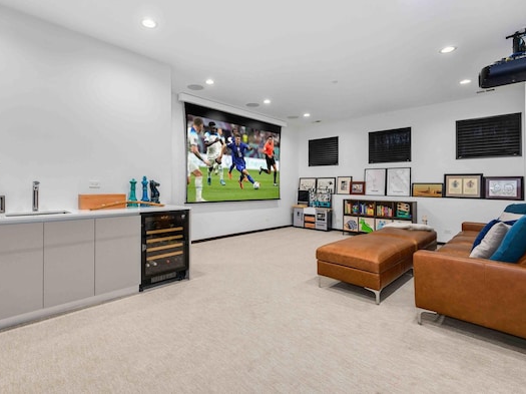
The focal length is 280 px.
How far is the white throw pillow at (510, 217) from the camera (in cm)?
355.9
